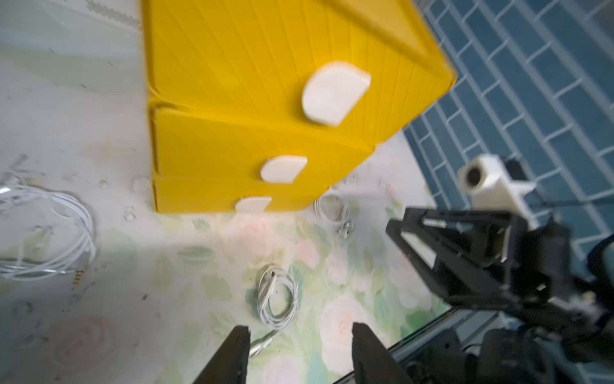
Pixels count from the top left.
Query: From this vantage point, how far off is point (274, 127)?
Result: about 14.6 centimeters
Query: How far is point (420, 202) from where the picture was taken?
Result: about 51.6 centimeters
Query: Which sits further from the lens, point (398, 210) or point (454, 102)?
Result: point (454, 102)
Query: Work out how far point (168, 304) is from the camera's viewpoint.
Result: about 20.5 centimeters
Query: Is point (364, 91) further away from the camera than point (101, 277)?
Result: no
